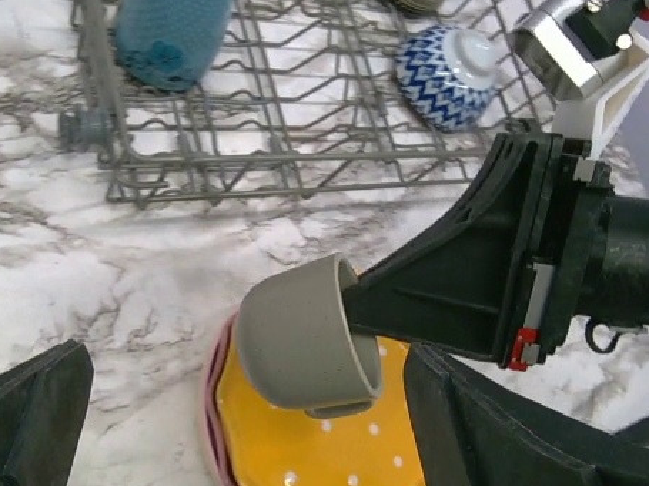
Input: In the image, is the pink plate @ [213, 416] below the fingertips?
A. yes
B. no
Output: A
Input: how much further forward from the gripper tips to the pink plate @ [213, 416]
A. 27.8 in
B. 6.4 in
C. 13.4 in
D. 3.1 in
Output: D
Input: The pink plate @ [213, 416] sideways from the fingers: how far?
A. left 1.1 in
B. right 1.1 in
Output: A
